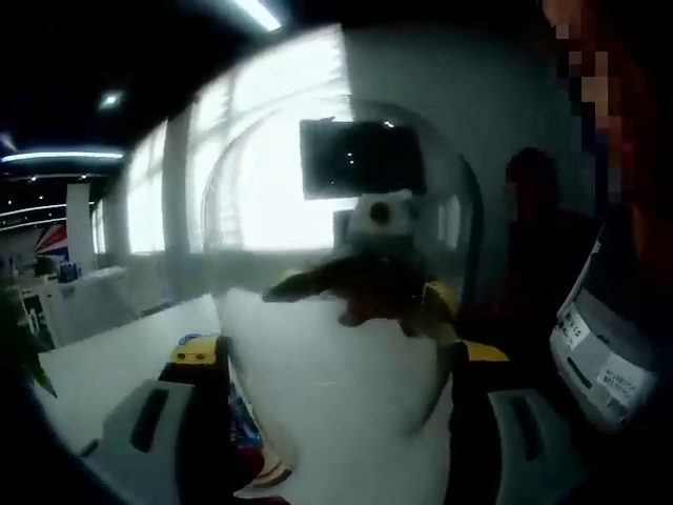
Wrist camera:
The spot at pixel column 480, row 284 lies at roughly 104 cm from the camera.
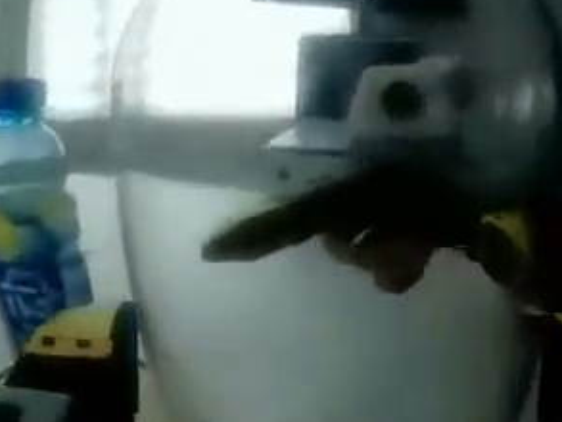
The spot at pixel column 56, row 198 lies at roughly 19 cm from the camera.
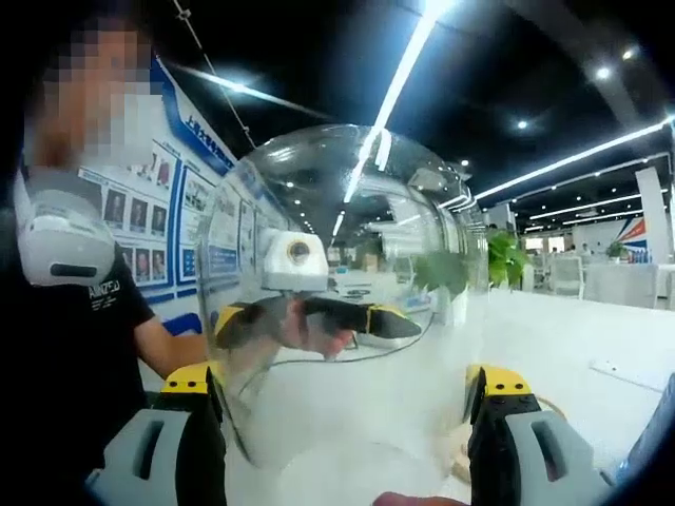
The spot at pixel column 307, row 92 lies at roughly 204 cm from the camera.
